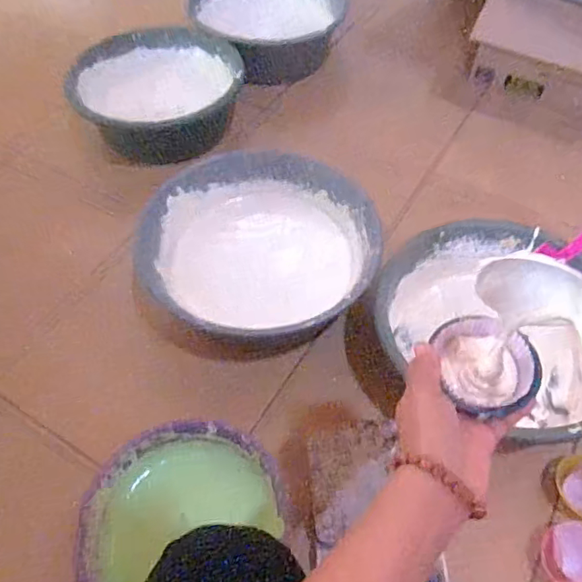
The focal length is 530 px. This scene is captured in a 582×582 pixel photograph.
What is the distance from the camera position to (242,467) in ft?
2.206

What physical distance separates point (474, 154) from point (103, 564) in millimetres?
1048

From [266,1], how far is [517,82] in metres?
0.650

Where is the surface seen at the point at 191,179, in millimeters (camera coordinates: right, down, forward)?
(-170, -190, 898)

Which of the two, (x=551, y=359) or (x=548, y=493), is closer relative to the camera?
(x=548, y=493)

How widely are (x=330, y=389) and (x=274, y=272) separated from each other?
0.704 feet

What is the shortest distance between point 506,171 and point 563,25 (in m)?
0.320

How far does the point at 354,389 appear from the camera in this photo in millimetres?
833

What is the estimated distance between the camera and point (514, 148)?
1.188 metres

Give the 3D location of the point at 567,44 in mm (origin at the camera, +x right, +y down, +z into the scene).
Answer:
(593, -530, 1138)

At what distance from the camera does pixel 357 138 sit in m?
1.176

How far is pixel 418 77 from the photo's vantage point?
1.238 meters

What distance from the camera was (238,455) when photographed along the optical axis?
2.224 feet

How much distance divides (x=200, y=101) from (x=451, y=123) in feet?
1.848

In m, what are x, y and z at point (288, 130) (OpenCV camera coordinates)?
(-0.005, -0.352, 1.161)

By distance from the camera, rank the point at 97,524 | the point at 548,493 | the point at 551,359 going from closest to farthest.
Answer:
1. the point at 97,524
2. the point at 548,493
3. the point at 551,359

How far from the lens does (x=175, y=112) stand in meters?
1.143

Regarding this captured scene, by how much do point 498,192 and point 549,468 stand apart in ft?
2.081

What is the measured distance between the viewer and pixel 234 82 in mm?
1124

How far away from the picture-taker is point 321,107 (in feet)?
3.877

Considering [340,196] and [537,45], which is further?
[537,45]

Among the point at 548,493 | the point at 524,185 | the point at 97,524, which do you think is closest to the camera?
the point at 97,524
